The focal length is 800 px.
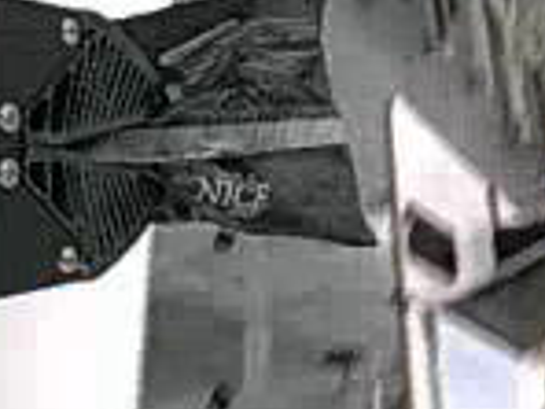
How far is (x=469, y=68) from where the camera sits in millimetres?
3986

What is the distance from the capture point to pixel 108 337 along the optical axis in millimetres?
526

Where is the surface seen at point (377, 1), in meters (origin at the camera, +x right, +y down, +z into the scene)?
(0.425, -0.820, 3.165)

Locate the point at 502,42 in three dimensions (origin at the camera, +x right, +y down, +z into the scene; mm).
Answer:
(1363, -962, 4553)

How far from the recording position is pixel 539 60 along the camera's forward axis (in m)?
5.16

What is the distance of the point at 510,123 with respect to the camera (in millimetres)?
4404

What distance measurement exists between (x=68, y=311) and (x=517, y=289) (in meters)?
0.77

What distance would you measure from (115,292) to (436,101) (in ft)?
10.20

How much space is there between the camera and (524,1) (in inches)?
203.76

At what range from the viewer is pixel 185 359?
1.79 m

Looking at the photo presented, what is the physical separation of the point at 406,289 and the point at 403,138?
0.25 m

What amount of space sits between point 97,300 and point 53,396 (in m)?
0.07

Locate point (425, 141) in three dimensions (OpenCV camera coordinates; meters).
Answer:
(0.245, -0.100, 1.255)

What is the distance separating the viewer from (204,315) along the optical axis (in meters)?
1.85

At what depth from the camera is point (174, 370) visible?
175.3 centimetres

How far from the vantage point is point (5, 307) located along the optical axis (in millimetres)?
469
